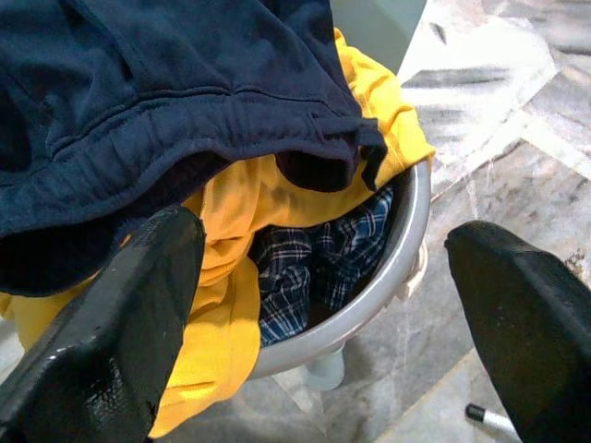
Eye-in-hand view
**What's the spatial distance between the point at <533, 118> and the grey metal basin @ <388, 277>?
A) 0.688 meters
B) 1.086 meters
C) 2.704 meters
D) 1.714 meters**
B

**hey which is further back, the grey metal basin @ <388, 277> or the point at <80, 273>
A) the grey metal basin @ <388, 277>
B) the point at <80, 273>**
A

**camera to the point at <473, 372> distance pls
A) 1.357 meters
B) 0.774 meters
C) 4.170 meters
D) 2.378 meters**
B

